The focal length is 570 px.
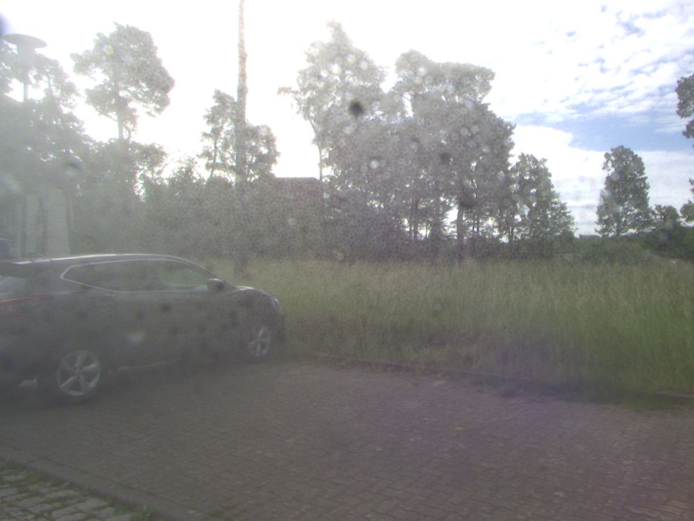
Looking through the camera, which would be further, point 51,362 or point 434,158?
point 434,158

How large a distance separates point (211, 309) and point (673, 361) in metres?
5.95

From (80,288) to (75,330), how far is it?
437mm

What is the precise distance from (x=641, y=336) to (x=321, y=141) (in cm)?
4695

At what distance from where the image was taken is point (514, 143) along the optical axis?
51003 mm

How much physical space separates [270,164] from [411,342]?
2630 inches

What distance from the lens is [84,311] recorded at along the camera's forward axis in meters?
6.60

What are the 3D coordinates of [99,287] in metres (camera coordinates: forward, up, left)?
(6.86, -0.28, 2.76)

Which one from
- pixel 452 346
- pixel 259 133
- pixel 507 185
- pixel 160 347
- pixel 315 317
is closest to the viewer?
pixel 160 347

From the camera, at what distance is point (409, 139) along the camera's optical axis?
5172cm

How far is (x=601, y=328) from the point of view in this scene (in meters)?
7.17

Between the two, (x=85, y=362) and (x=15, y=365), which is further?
(x=85, y=362)

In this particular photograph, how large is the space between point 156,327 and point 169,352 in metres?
0.38

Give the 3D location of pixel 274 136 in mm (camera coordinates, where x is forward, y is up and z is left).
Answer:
(72021, 14805, 8724)

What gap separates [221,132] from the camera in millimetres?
74200

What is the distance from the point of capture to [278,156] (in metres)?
69.2

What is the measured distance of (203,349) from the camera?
7872 millimetres

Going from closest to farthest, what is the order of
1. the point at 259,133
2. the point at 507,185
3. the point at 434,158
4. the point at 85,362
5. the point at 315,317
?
1. the point at 85,362
2. the point at 315,317
3. the point at 507,185
4. the point at 434,158
5. the point at 259,133

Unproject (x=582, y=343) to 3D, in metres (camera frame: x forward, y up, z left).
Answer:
(7.29, -1.07, -3.15)

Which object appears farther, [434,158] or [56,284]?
[434,158]

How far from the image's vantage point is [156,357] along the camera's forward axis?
7.35 m

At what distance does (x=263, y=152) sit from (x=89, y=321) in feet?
213

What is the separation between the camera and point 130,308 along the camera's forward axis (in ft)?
23.1
